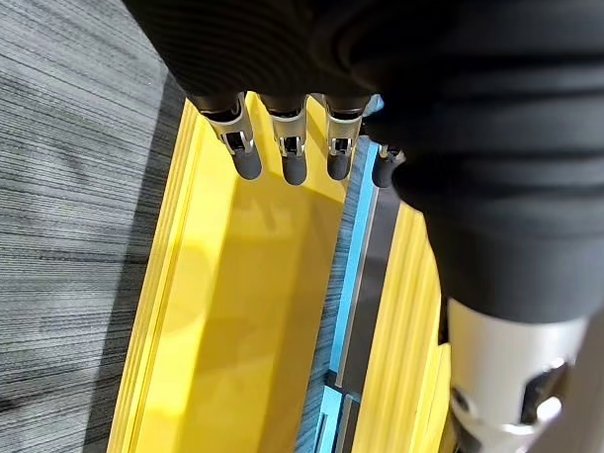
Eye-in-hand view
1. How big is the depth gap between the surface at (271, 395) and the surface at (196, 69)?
approximately 51.8 cm
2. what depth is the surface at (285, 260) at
approximately 60.6 cm
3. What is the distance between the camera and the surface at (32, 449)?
approximately 44.3 cm
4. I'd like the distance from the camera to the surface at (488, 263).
approximately 5.3 cm
